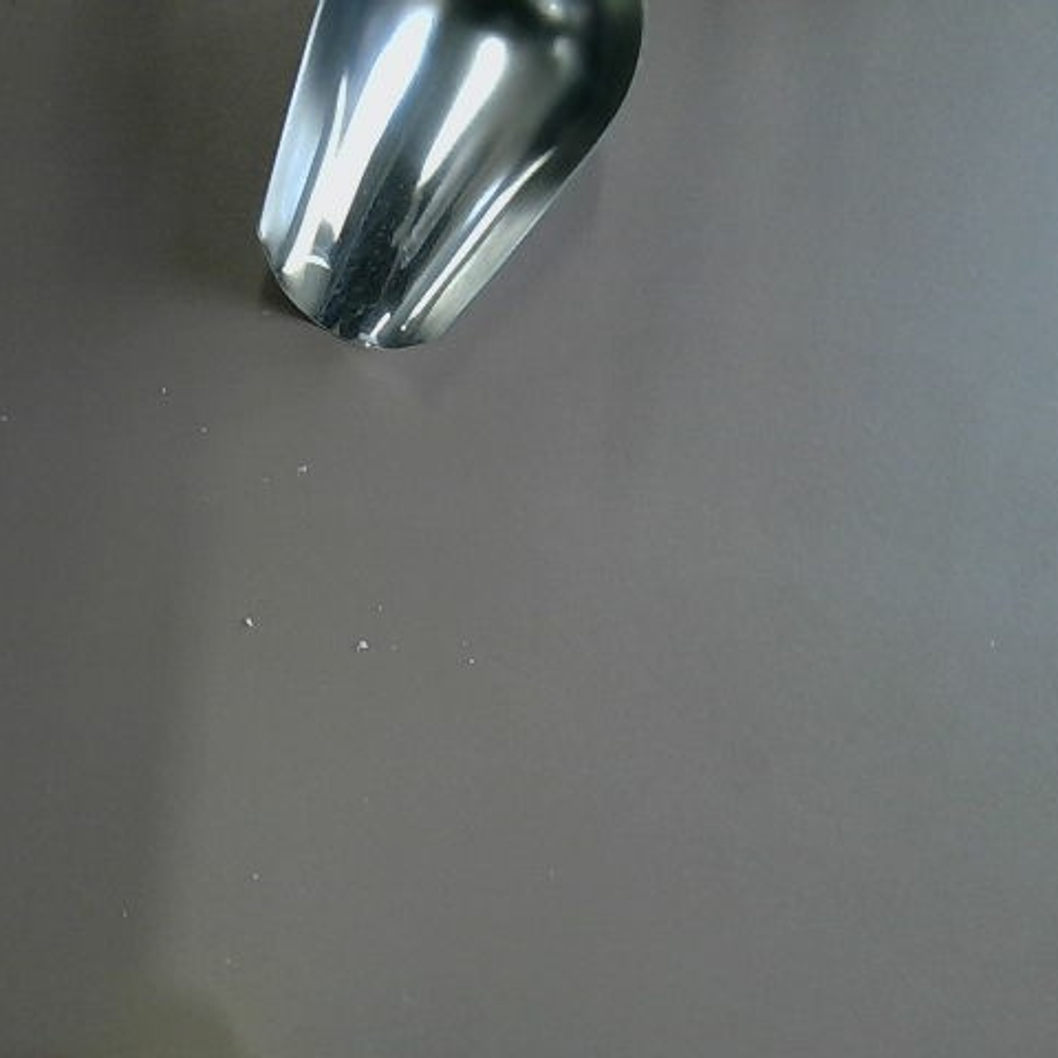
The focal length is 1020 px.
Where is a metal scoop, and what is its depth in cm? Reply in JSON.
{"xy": [441, 115], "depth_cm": 32.9}
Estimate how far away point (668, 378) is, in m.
0.35
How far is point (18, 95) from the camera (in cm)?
34.4
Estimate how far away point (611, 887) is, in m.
0.36
